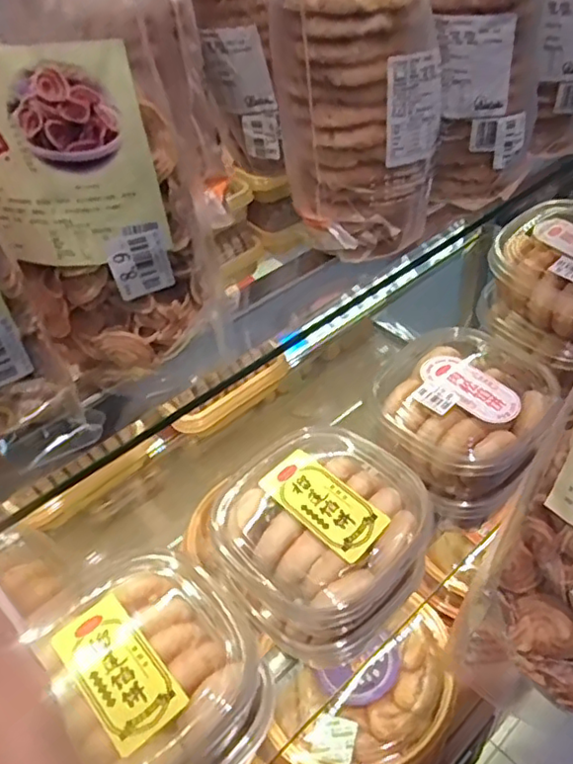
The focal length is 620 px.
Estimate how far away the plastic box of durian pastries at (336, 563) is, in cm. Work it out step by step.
Opposite edges: (395, 457), (254, 622)
Actual size: about 18.9 cm
Size in the image = sqrt((395 - 254)^2 + (622 - 457)^2) = 217 px
Depth = focal length * actual size / size in the image = 620 * 18.9 / 217 = 54.0 cm
